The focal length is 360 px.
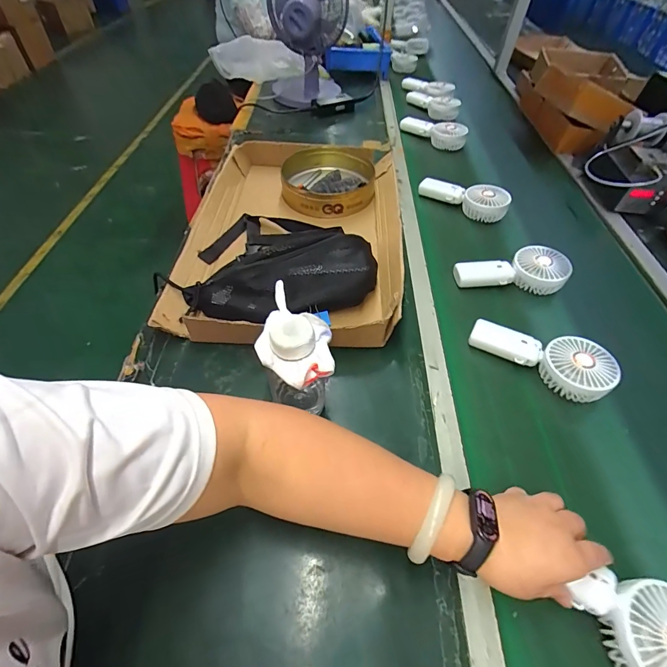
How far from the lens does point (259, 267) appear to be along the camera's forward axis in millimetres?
523

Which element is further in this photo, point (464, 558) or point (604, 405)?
point (604, 405)

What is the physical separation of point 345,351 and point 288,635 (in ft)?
1.020

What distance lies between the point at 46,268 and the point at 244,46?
120.6 cm

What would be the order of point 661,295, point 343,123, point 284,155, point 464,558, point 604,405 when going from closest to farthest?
point 464,558 < point 604,405 < point 661,295 < point 284,155 < point 343,123

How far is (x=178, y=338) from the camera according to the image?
1.669ft

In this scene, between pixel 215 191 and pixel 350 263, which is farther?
pixel 215 191

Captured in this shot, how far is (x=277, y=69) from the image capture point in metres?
1.090

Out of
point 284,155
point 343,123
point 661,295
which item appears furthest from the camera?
point 343,123

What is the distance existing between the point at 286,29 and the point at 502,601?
1222mm

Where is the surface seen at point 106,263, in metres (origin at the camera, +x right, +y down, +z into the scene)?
(-1.030, -0.316, 1.652)

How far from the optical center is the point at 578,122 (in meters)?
0.864

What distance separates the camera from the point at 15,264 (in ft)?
5.333

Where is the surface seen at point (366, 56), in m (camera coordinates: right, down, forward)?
(0.099, -0.829, 1.091)

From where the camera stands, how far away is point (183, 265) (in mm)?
577

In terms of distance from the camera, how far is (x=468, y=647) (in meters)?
0.317

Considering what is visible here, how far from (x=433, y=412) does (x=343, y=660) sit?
0.259m

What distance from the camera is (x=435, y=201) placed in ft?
2.584

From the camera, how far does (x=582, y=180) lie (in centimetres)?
84.8

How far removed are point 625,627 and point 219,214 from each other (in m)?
0.746

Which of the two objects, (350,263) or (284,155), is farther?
(284,155)

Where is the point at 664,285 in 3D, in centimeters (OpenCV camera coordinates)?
(57.7, -8.4, 63.5)

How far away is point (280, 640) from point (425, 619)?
13.1 centimetres
